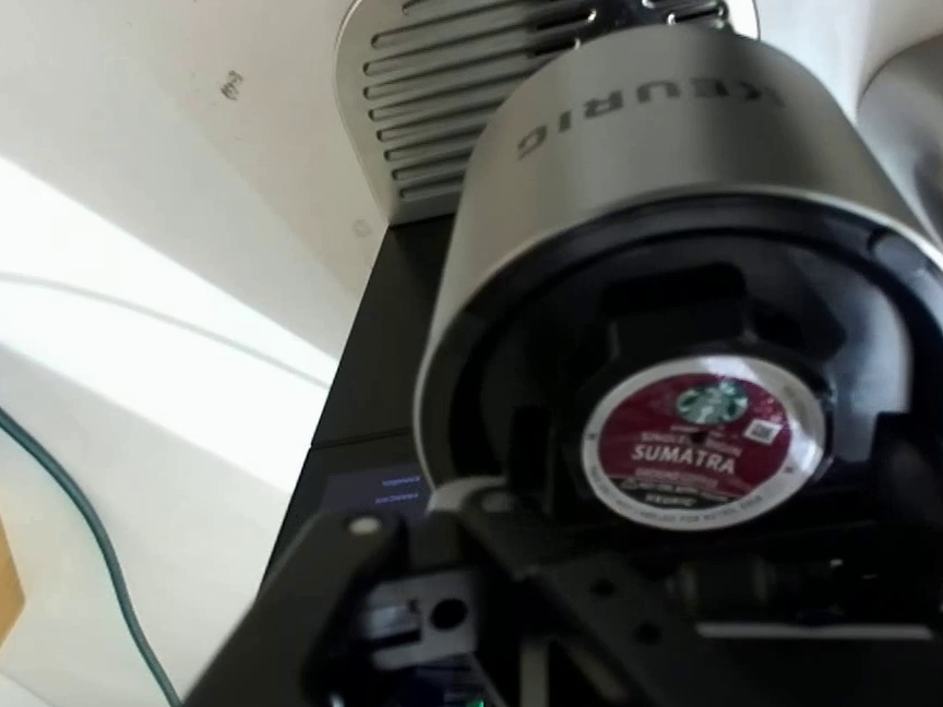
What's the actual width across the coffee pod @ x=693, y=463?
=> 51 millimeters
